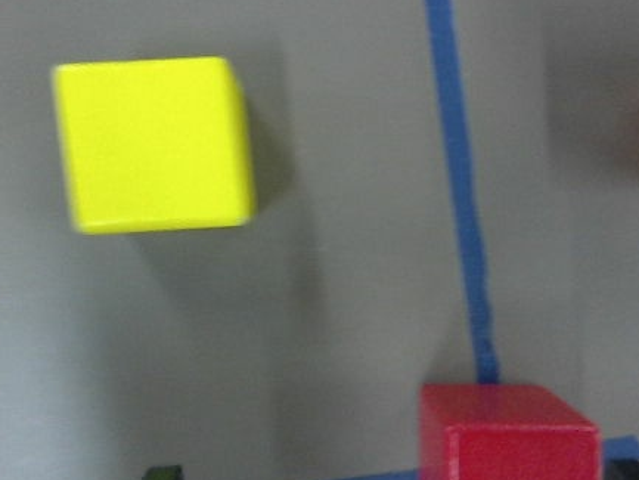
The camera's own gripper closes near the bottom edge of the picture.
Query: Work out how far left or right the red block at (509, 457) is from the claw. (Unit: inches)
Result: 1.7 right
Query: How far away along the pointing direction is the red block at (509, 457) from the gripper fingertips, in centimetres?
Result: 5.3
